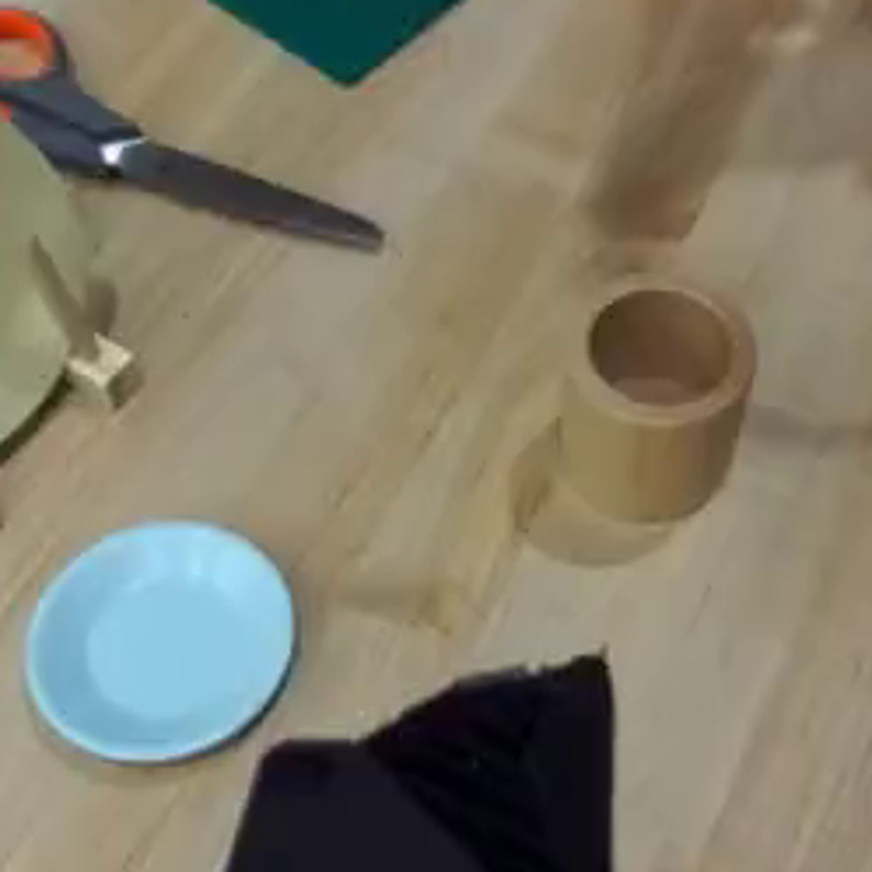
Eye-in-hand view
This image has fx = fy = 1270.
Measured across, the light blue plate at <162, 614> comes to 78 mm.
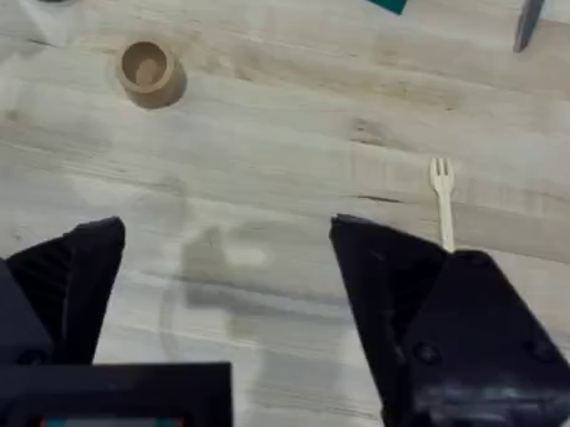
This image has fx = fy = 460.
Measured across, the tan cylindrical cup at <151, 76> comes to 56 mm.
